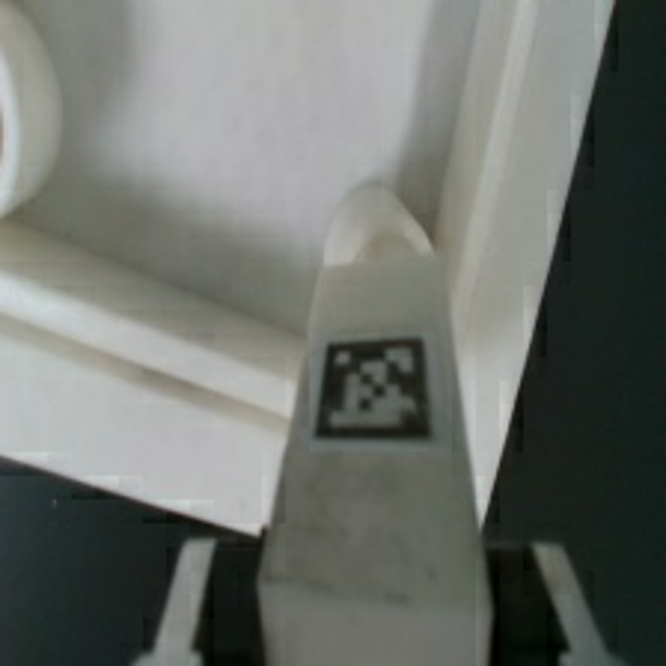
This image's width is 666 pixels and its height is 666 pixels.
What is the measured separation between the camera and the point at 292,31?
143mm

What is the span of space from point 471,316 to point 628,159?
0.076m

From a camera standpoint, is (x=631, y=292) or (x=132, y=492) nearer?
(x=132, y=492)

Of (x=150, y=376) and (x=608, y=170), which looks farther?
(x=608, y=170)

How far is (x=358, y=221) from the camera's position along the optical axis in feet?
0.439

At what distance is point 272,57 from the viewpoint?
144mm

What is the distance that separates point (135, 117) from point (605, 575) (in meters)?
0.207

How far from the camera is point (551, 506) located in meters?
0.190

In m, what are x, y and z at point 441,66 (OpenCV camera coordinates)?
(0.033, -0.047, 0.151)

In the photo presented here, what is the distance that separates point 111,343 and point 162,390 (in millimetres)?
15

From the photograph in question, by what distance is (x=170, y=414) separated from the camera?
0.439 ft

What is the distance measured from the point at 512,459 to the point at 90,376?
148 millimetres

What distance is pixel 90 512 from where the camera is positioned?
16.4cm

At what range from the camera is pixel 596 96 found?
0.161m

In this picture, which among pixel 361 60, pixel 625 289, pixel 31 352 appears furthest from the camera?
pixel 625 289

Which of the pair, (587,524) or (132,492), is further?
(587,524)

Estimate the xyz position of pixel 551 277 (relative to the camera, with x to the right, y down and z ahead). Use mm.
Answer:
(78, -10, 172)

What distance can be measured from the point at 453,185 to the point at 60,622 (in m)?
0.163

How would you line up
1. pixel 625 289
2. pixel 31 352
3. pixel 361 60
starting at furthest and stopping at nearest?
pixel 625 289 > pixel 361 60 > pixel 31 352

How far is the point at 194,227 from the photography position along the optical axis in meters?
0.150

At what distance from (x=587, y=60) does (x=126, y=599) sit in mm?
181

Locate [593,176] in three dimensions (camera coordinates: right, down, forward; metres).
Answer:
(0.090, -0.030, 0.167)

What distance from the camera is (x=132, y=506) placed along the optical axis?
166 millimetres
